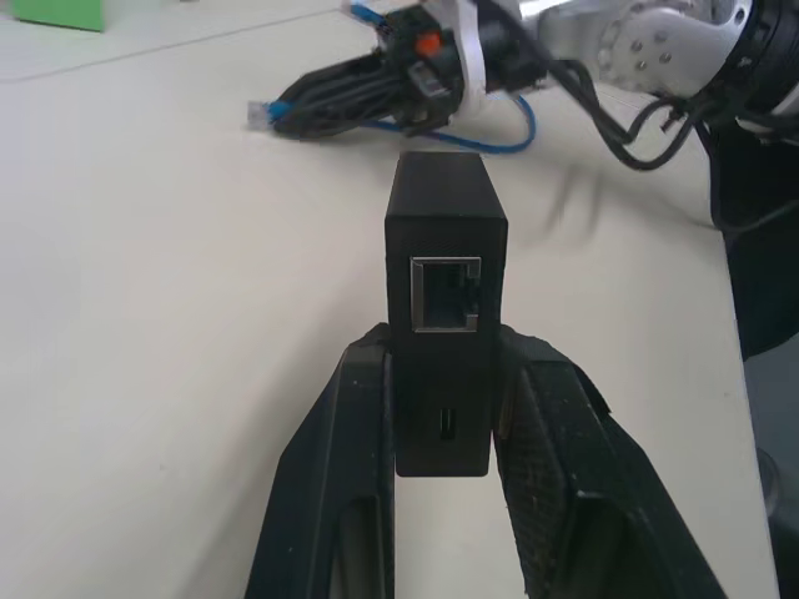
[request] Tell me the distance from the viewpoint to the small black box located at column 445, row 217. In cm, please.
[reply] ~8.0 centimeters
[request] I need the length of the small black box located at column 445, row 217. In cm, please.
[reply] ~6.9 centimeters
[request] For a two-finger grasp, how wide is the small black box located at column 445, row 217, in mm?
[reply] ~19 millimeters
